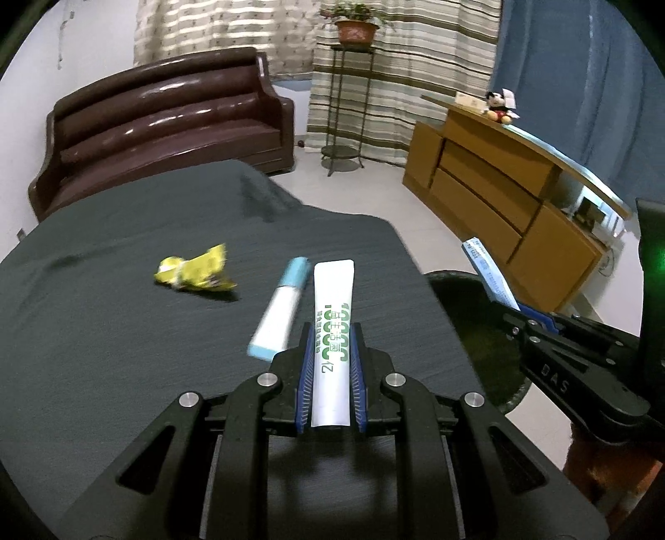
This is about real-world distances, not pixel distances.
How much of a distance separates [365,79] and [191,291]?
192.9cm

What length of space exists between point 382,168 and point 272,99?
3.313 ft

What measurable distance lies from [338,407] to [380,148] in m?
2.102

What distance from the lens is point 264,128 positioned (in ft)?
4.867

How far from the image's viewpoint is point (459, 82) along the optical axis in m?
1.299

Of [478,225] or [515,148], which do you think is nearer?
[515,148]

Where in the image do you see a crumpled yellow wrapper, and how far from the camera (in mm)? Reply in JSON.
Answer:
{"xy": [195, 272], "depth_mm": 190}

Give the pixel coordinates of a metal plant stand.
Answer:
[344,104]

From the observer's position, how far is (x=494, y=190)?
3.180 ft

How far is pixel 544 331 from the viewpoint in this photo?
4.16 inches

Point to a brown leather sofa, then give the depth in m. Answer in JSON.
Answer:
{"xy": [166, 124], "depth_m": 1.311}

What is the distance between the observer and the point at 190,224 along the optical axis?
294mm

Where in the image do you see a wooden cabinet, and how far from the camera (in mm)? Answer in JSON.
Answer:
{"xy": [498, 187], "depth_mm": 939}

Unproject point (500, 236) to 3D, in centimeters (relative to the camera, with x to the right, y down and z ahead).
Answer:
(77.0, -14.9, 100.2)

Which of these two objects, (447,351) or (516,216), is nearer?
(447,351)

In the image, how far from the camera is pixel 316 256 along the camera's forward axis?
23.6cm

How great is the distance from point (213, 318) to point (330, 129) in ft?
6.518

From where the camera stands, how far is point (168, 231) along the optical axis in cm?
24.8

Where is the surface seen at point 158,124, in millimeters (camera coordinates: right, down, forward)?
(-1240, -1022, 1277)

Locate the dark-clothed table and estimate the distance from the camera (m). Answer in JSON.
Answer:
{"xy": [124, 353], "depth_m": 0.143}

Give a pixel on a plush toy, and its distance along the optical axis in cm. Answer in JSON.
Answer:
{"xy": [501, 108], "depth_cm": 91.9}

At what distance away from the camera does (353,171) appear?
1.802 meters

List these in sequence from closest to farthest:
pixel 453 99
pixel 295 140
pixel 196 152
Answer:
pixel 196 152, pixel 453 99, pixel 295 140
